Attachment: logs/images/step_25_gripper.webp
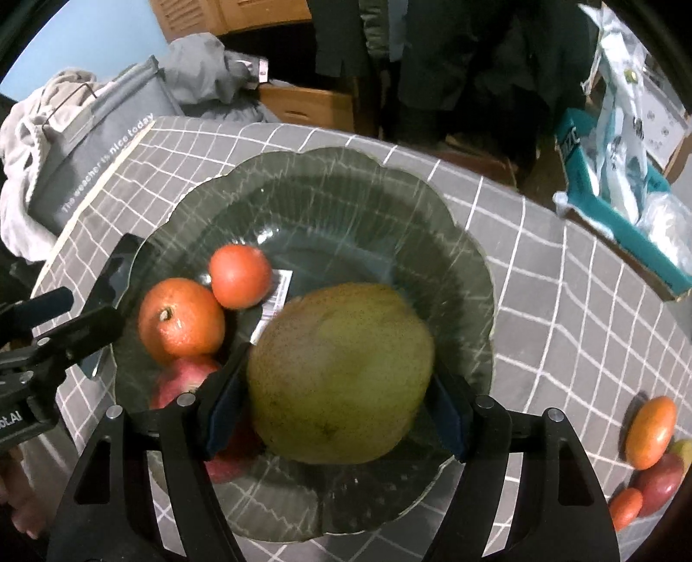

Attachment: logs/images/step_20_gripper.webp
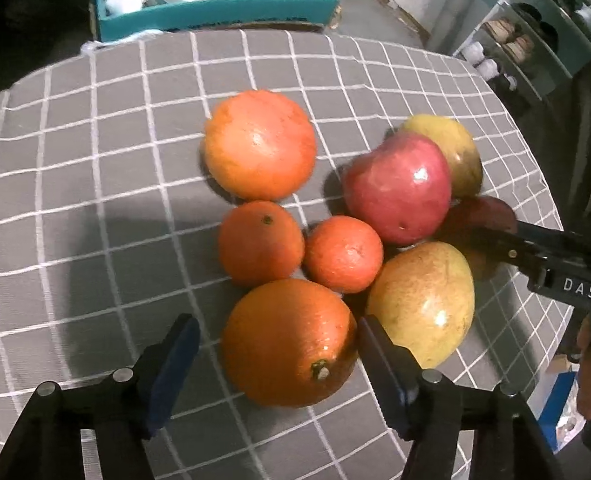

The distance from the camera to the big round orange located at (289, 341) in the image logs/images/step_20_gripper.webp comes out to 10.0 cm.
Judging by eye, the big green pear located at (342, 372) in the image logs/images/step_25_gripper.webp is 7.8 cm from the camera.
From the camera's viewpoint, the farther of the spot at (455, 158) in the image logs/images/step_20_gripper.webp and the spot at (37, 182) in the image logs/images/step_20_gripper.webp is the spot at (455, 158) in the image logs/images/step_20_gripper.webp.
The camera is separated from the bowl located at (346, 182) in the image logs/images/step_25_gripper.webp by 18.5 cm.
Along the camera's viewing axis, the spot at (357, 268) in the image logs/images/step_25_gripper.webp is 18.5 cm out.
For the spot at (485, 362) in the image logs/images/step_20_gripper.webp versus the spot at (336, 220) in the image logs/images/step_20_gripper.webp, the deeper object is the spot at (485, 362) in the image logs/images/step_20_gripper.webp.
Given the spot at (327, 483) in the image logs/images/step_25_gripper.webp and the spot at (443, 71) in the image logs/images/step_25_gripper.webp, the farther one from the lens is the spot at (443, 71) in the image logs/images/step_25_gripper.webp.
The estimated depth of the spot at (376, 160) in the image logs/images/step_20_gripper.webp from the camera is 15.4 cm.
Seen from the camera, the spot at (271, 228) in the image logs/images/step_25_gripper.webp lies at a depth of 21.3 cm.
